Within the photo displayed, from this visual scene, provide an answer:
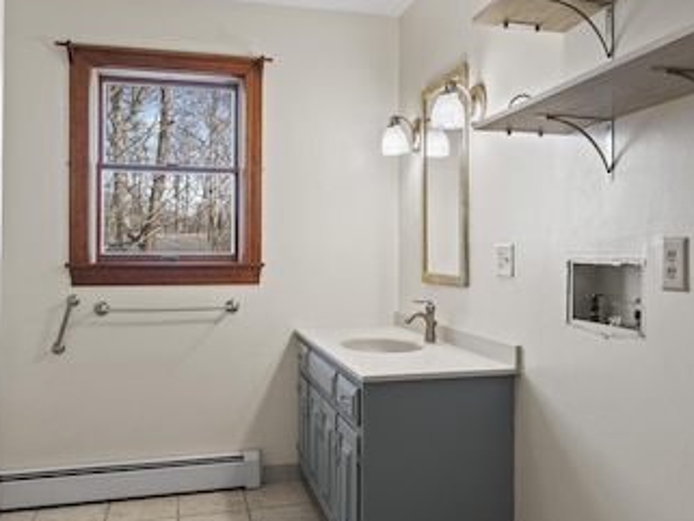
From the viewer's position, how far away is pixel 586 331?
1813 millimetres

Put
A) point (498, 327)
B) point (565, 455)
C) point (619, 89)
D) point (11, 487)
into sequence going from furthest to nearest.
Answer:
point (11, 487)
point (498, 327)
point (565, 455)
point (619, 89)

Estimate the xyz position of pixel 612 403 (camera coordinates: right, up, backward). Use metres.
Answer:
(0.73, -0.39, -1.70)

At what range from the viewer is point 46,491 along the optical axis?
292 cm

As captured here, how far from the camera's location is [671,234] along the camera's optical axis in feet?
4.95

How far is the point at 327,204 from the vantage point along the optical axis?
10.8 ft

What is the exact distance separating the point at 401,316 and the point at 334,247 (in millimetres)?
506

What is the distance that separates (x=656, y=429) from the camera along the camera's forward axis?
60.8 inches

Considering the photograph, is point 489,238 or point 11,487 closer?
point 489,238

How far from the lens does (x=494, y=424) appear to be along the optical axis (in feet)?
7.14

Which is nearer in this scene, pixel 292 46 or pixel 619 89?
pixel 619 89

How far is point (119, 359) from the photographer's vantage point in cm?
306

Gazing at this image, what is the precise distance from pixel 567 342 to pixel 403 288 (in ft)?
4.69

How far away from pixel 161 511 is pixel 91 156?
67.8 inches

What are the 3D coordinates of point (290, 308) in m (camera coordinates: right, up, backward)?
(-0.29, -0.25, -3.26)

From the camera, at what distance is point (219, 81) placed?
3244 mm

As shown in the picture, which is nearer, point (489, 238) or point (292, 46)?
point (489, 238)

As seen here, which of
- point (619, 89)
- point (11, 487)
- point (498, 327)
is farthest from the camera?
point (11, 487)

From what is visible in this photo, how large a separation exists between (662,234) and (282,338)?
2095 millimetres

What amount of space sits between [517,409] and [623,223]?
0.81m

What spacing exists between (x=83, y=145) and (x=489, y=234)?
6.40ft

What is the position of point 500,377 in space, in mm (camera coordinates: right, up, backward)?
(538, -409, -2179)

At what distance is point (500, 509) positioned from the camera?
2.19m
